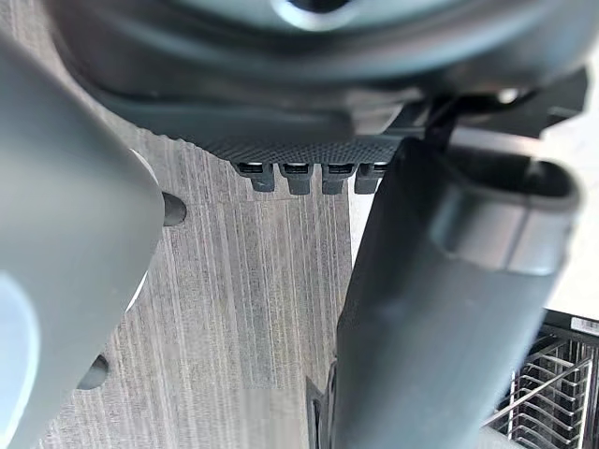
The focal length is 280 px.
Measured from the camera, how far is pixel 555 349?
0.379 meters

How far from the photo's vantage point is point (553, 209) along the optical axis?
3.9cm

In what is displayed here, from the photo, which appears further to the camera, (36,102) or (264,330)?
(264,330)

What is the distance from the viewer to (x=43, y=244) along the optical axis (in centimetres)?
10.3

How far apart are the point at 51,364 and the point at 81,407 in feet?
1.874

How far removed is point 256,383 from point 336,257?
1.183 ft

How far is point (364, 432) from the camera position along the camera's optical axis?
0.189 ft

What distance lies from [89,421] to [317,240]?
58.4 cm

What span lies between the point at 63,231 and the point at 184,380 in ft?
1.957

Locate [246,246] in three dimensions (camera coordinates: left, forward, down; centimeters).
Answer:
(14.9, 63.3, 1.9)

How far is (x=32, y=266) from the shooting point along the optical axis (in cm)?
9.9

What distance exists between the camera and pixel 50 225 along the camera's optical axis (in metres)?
0.104

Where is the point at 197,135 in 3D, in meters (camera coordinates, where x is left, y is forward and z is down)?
(0.025, 0.061, -0.022)

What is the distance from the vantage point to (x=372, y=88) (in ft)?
0.146

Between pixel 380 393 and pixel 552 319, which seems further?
pixel 552 319

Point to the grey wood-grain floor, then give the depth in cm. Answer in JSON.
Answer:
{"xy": [253, 308], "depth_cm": 65.1}

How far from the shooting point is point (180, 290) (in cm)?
57.6

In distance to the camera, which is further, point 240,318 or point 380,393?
point 240,318
